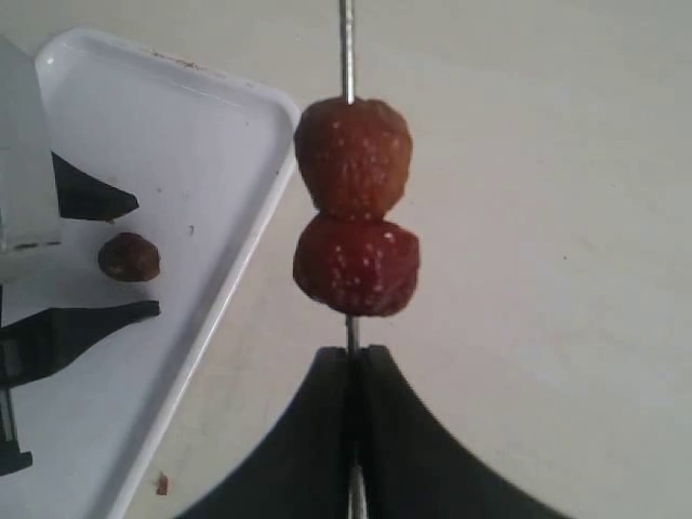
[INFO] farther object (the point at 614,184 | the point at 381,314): point at 614,184
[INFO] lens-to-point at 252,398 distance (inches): 10.0
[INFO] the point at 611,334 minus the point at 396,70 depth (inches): -2.3
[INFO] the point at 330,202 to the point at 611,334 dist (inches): 6.9
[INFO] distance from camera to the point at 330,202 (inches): 3.9
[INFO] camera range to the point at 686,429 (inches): 8.2
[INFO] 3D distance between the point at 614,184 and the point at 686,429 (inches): 4.1
